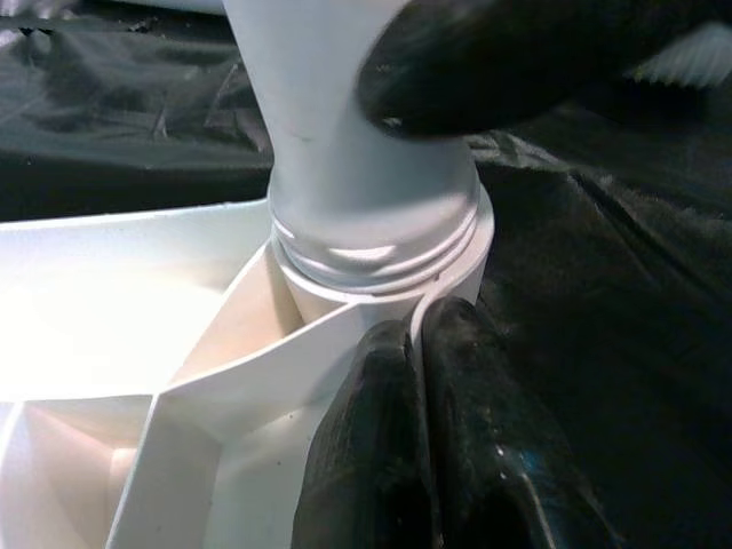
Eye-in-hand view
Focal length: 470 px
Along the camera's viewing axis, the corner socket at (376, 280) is 3.7 inches out.
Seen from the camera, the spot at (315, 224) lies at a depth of 3.6 inches.
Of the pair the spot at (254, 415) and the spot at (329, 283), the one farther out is the spot at (254, 415).
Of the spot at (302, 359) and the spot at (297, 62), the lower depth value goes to the spot at (297, 62).
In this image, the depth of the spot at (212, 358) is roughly 5.0 inches.
